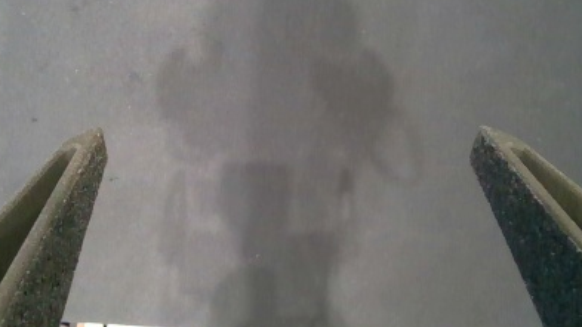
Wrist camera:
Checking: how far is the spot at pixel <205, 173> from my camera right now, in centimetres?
That's 29.9 cm.
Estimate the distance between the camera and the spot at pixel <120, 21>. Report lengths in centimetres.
It's about 25.5 cm away.
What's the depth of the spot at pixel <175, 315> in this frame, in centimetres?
About 34.6 cm from the camera.
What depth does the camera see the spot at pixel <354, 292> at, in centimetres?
About 34.9 cm from the camera.
